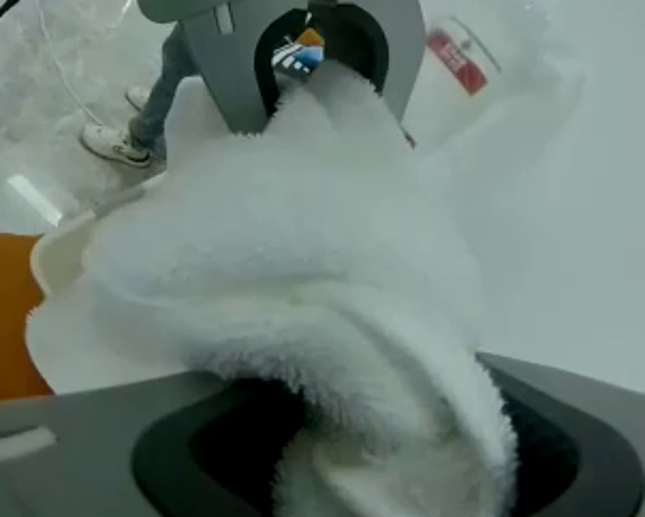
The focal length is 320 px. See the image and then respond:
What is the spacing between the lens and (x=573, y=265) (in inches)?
13.27

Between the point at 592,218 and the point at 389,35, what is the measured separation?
1.327 feet

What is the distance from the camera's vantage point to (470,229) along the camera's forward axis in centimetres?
53.0

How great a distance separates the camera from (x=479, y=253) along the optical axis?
1.600ft

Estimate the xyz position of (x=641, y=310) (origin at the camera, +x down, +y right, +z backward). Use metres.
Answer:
(0.074, 0.327, -0.242)

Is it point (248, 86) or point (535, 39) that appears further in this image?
point (535, 39)

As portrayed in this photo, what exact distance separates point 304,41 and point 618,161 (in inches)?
100.20

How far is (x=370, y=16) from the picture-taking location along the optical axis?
0.12 meters

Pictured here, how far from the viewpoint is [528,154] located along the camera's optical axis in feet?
1.65

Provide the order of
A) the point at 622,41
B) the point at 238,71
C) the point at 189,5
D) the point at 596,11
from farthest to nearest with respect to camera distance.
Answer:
the point at 596,11
the point at 622,41
the point at 238,71
the point at 189,5

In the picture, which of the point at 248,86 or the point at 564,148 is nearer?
the point at 248,86

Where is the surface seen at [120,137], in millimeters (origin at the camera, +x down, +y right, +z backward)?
(-415, -777, -1103)

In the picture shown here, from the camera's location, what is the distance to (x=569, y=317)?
31.4 centimetres

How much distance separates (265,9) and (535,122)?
0.65 meters

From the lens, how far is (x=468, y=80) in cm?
61.6

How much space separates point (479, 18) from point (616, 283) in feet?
2.08

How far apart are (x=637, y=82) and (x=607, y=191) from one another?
265 mm

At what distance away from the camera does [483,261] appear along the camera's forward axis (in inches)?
18.53

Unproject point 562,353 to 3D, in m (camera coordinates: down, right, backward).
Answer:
(0.119, 0.260, -0.301)

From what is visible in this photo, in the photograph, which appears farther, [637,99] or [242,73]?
[637,99]

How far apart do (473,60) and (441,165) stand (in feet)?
0.87

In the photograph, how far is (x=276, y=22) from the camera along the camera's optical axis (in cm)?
10.9

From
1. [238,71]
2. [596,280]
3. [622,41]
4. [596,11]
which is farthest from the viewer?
[596,11]
